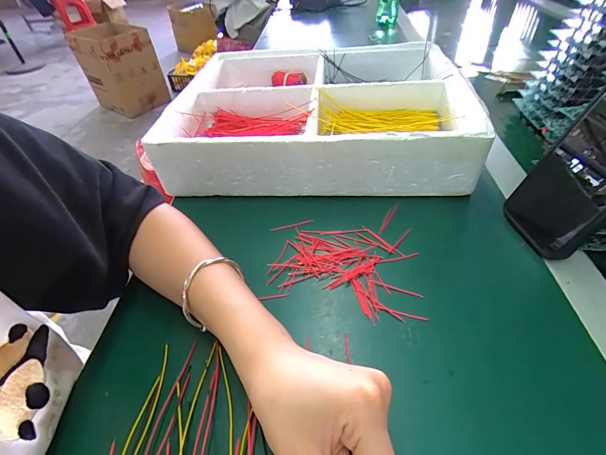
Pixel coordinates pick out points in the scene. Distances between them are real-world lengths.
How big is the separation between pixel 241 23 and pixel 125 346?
2.50 m

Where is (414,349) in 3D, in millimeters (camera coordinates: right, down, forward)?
(86, 94, 251)

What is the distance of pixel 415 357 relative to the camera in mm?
247

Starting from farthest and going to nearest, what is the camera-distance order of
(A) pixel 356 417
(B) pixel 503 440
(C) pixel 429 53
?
(C) pixel 429 53 → (B) pixel 503 440 → (A) pixel 356 417

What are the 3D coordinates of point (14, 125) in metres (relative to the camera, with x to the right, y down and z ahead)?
(-0.196, -0.069, 0.221)

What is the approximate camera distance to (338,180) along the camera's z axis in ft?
1.22

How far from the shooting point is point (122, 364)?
270mm

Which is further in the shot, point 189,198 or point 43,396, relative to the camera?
point 189,198

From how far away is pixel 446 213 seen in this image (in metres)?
0.36

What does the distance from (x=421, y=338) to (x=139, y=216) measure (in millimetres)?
259

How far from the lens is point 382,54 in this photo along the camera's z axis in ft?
1.81

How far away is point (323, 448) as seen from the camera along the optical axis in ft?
0.54

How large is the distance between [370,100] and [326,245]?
25.3 cm

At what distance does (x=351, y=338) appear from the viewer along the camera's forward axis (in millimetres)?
262

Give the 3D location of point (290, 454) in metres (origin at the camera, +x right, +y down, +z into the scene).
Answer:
(-0.007, 0.118, 0.169)

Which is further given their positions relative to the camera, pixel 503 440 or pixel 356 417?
pixel 503 440

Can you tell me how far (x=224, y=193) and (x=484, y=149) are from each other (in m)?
0.29

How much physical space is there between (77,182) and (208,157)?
14.7cm

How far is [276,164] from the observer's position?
1.193 feet

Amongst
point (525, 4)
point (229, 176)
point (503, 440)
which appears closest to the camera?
point (503, 440)

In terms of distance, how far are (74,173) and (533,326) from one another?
379mm

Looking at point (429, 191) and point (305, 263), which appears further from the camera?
point (429, 191)

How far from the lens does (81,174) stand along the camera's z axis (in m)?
0.25
